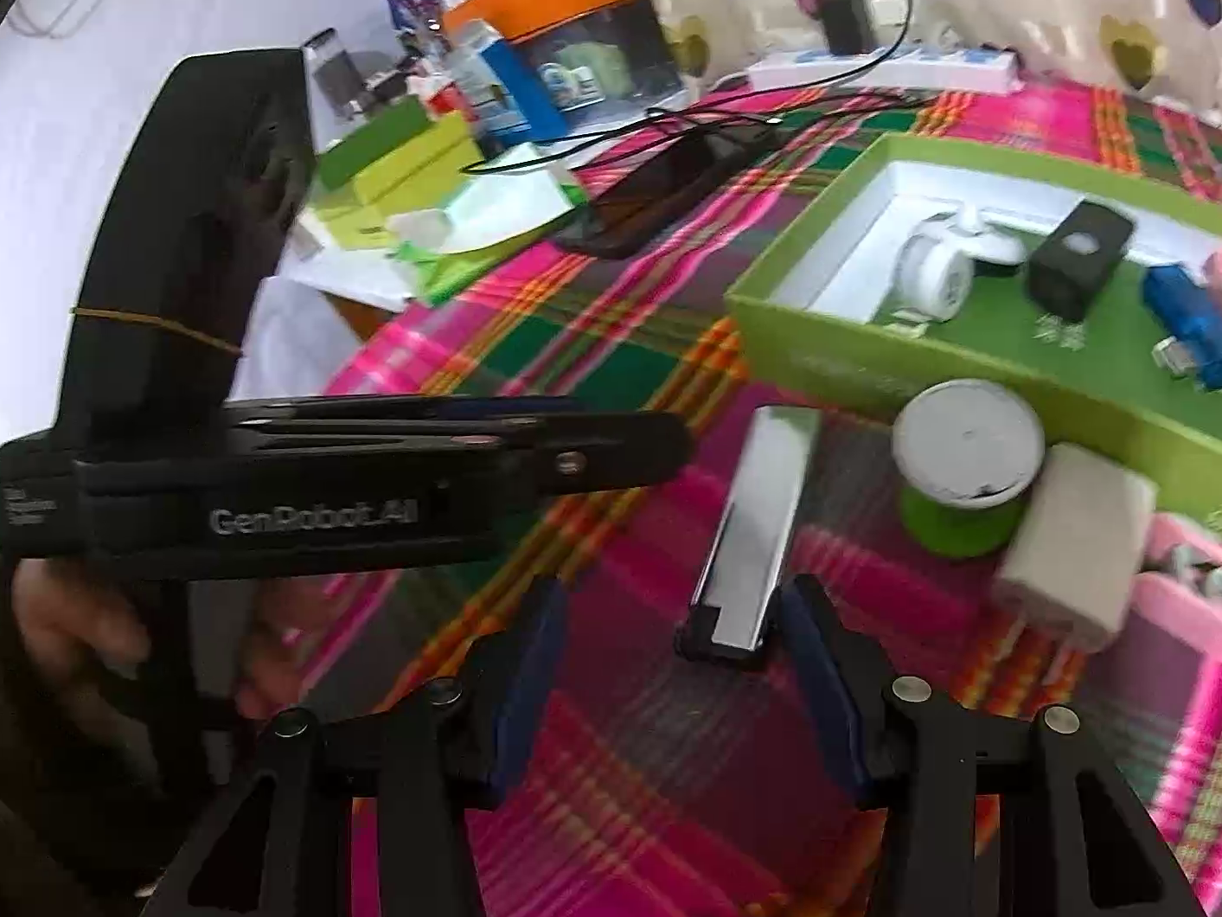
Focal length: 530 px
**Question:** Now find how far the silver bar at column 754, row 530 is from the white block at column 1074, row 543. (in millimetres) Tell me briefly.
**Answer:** 80 mm

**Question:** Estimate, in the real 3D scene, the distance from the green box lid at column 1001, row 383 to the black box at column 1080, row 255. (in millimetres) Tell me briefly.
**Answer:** Estimated: 84 mm.

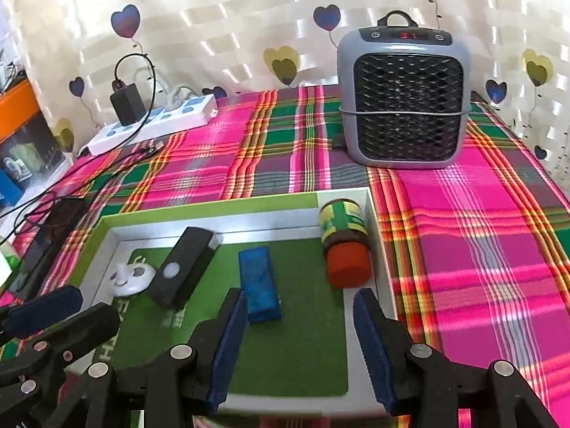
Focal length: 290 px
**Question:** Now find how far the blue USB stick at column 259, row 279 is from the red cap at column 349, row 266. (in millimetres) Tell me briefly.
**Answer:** 58 mm

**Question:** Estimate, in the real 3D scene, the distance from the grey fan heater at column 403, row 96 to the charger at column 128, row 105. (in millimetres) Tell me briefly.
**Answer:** Estimated: 425 mm.

